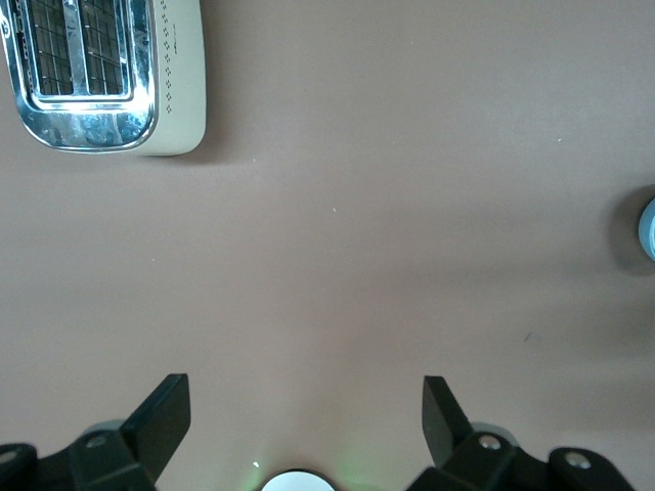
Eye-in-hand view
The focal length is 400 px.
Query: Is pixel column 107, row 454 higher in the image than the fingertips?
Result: No
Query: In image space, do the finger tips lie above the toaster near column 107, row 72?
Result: No
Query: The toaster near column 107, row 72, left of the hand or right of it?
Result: Left
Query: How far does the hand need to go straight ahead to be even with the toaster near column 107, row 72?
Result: 293 millimeters
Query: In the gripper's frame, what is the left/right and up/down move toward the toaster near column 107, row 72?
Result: 237 millimeters left and 235 millimeters up
